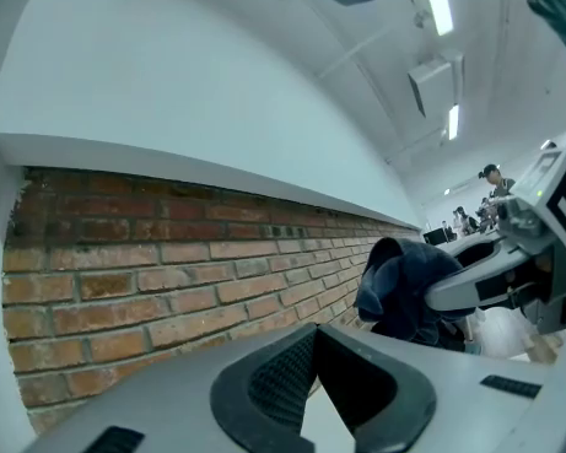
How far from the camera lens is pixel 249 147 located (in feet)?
1.927

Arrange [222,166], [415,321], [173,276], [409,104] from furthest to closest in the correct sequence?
[409,104]
[222,166]
[173,276]
[415,321]

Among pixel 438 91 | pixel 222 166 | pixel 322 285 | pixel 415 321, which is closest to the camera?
pixel 415 321

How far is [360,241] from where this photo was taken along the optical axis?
4.117ft

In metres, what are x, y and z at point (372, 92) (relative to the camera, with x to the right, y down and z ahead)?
(1.305, -2.105, 2.299)

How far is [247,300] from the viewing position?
537 millimetres

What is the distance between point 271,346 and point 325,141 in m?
1.238

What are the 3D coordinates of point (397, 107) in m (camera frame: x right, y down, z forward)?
(1.960, -2.189, 2.609)

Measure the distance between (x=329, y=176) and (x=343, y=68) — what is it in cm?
213.6

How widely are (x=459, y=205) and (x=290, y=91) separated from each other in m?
5.375

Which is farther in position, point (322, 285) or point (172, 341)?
point (322, 285)

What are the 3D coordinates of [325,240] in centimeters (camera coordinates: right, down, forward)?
(22.8, 7.2, 95.9)

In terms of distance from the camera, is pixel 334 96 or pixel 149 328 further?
pixel 334 96

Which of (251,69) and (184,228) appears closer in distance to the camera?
(184,228)

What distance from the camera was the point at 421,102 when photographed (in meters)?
2.159

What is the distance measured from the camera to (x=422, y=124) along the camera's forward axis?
297.4cm

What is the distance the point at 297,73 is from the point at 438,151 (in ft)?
15.069

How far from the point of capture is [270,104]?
32.25 inches

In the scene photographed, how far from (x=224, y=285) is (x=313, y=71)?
2640 mm

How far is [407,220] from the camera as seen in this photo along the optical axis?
2.348 m

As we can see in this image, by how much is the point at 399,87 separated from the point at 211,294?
3.613 meters

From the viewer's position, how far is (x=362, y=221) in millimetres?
1453

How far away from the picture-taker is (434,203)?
13.678 ft
